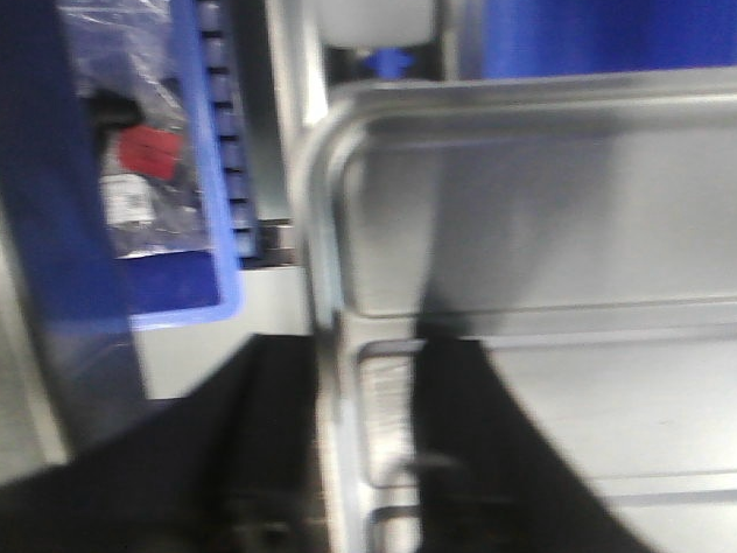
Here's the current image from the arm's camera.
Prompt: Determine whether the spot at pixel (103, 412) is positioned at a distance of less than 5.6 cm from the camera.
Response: No.

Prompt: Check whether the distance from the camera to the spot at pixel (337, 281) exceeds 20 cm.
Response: No.

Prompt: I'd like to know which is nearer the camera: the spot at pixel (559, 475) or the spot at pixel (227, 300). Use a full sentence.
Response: From the camera's viewpoint, the closer of the spot at pixel (559, 475) and the spot at pixel (227, 300) is the spot at pixel (559, 475).

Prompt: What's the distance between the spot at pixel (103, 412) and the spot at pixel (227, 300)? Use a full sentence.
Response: The distance of the spot at pixel (103, 412) from the spot at pixel (227, 300) is about 50.7 cm.

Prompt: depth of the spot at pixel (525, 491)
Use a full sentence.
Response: The spot at pixel (525, 491) has a depth from the camera of 7.1 cm.

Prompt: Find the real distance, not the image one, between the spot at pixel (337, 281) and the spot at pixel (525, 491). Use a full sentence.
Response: The direct distance between the spot at pixel (337, 281) and the spot at pixel (525, 491) works out to 5.0 cm.

